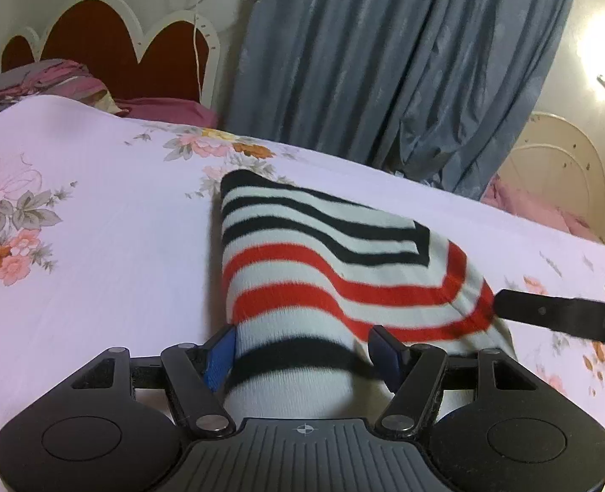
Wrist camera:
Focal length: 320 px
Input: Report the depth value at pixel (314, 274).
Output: 171 millimeters.
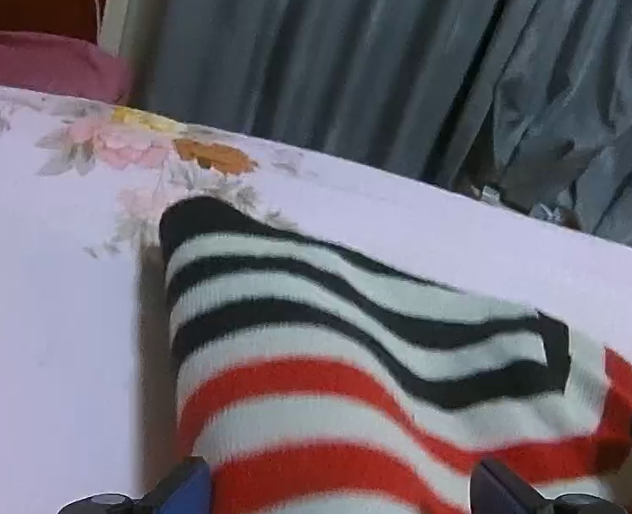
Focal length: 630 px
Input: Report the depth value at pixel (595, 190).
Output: 1489 millimeters.
